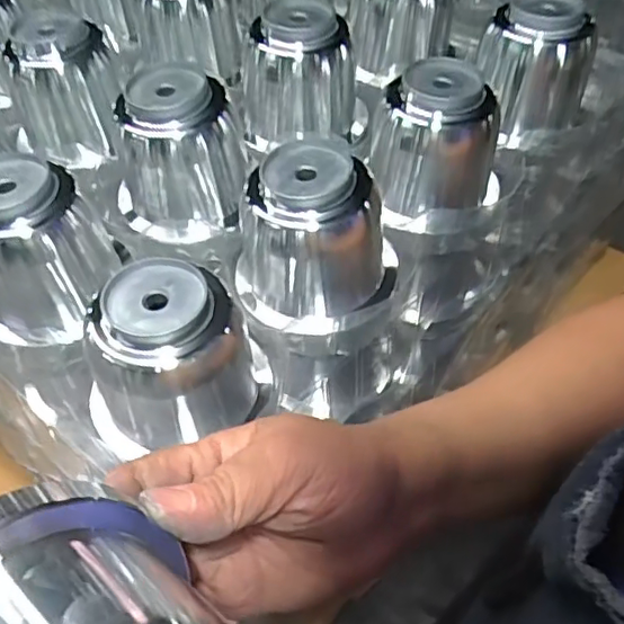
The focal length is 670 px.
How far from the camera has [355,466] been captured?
0.743ft

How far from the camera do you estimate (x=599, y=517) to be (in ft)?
0.639

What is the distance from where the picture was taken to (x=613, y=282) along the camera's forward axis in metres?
0.796

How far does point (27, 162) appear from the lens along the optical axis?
350 millimetres

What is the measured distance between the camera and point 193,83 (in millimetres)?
392

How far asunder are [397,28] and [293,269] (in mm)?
275

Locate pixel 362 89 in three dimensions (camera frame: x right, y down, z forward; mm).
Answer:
(37, -161, 531)

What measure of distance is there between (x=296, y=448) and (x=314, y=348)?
0.148 meters

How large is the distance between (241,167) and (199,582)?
26.7 centimetres

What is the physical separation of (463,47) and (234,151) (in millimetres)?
282

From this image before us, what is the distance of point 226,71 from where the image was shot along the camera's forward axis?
542mm

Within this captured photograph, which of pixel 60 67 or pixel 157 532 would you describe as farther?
pixel 60 67

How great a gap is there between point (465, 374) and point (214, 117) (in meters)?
0.295

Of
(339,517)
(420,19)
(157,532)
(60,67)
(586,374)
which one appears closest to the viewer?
(157,532)

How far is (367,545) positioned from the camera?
0.776 ft

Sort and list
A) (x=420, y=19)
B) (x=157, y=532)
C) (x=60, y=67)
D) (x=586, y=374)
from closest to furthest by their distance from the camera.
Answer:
1. (x=157, y=532)
2. (x=586, y=374)
3. (x=60, y=67)
4. (x=420, y=19)

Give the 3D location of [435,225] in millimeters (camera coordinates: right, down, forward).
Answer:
(72, -48, 409)

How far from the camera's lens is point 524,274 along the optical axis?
1.877 feet

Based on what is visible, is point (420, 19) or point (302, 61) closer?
point (302, 61)

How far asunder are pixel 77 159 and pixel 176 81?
4.19 inches

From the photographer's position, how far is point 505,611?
0.319 meters

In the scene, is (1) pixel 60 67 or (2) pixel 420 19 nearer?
(1) pixel 60 67

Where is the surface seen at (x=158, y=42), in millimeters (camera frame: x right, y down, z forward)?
(-113, -192, 524)
